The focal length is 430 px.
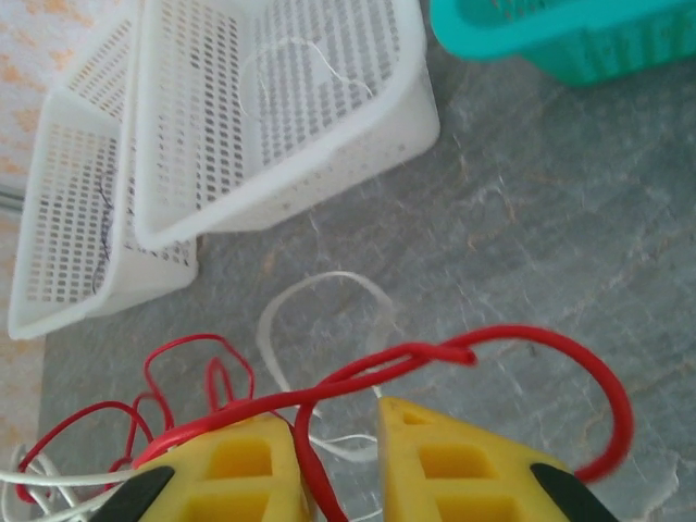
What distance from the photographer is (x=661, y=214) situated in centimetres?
21.4

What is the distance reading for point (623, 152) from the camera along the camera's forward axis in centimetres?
23.0

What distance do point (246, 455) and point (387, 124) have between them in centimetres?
19.5

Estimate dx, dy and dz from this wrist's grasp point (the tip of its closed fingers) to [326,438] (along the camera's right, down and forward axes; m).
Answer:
(-0.019, 0.099, 0.220)

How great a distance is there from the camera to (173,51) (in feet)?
1.320

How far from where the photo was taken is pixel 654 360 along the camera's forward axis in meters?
0.205

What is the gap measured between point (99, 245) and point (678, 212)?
607 mm

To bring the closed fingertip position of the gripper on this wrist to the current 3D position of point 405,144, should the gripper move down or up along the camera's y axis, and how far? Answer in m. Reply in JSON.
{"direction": "up", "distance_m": 0.108}

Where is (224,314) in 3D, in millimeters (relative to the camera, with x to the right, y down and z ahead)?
(-125, 56, 415)

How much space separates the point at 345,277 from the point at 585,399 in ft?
0.588

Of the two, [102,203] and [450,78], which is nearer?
[450,78]

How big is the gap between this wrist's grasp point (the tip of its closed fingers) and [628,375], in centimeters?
18.2

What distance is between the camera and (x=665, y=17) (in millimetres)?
169

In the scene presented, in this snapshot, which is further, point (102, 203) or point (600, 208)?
point (102, 203)

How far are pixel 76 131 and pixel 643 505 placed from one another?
0.702 metres

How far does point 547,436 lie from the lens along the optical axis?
0.227 meters

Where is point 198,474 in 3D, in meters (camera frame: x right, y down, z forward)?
(-0.022, 0.031, 0.061)

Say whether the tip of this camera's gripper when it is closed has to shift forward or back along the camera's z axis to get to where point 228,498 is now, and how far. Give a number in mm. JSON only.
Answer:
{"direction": "back", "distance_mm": 36}

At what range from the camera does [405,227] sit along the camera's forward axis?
1.006 ft

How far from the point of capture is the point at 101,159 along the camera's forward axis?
23.15 inches

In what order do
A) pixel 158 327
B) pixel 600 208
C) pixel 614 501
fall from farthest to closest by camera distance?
pixel 158 327 > pixel 600 208 > pixel 614 501

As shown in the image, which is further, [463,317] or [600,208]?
[463,317]

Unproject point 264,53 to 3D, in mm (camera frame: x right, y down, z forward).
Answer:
(-92, -215, 446)

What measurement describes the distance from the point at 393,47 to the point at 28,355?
2.515 feet

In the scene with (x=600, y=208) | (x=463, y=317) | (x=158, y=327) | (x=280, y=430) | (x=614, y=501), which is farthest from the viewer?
(x=158, y=327)

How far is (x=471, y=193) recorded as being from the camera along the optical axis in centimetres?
28.0

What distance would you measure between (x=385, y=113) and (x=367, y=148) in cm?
5.6
